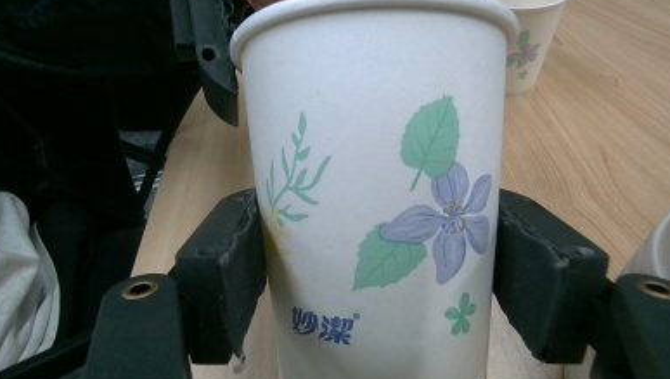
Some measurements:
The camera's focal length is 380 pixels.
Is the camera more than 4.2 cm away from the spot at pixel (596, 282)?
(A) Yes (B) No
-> (A) Yes
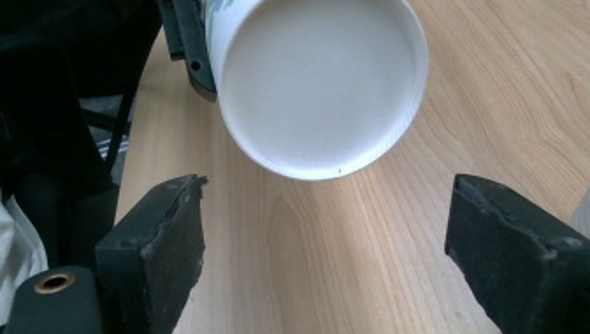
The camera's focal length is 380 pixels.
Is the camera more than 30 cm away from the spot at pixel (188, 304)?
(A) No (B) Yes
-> (A) No
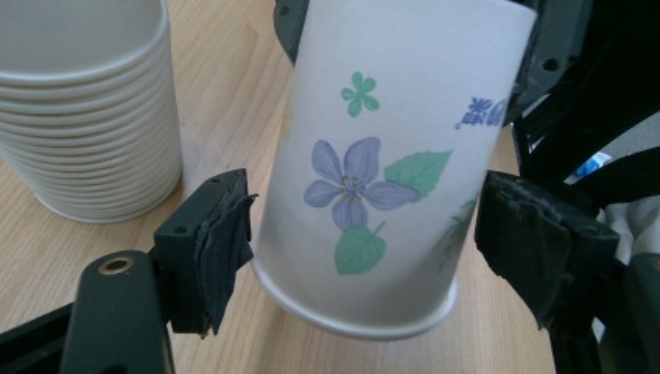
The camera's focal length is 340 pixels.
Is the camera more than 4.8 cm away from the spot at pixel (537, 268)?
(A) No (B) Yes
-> (B) Yes
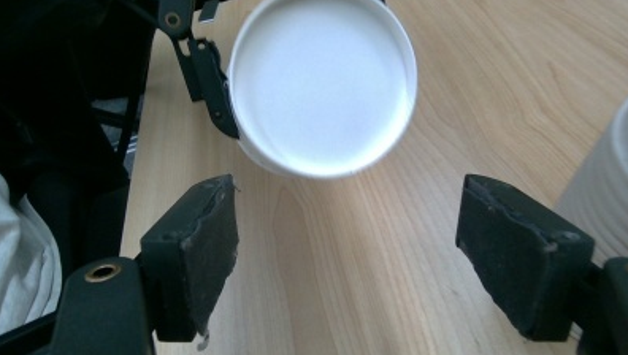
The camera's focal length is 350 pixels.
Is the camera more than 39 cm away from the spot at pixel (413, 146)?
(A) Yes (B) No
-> (B) No
